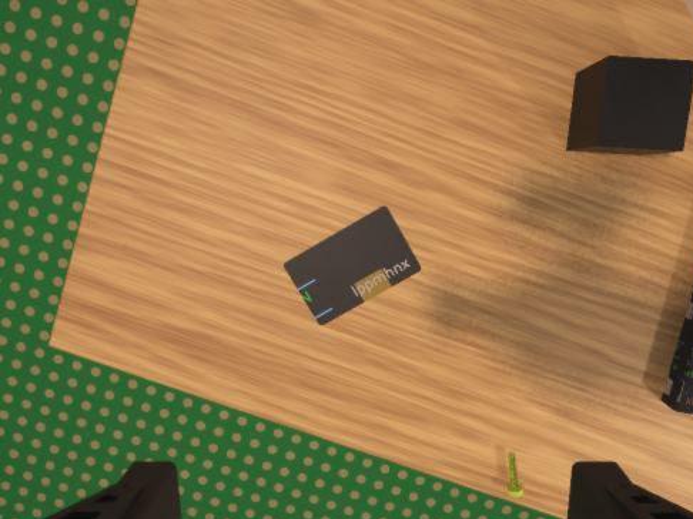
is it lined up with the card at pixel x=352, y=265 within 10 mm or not Nope.
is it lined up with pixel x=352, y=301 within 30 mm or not Nope.
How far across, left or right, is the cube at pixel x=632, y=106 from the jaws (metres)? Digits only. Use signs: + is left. -0.153
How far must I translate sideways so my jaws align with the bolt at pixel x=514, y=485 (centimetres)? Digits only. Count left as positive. -10.9
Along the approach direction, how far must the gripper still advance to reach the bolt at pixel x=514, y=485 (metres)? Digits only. 0.270
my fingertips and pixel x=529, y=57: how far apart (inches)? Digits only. 13.2
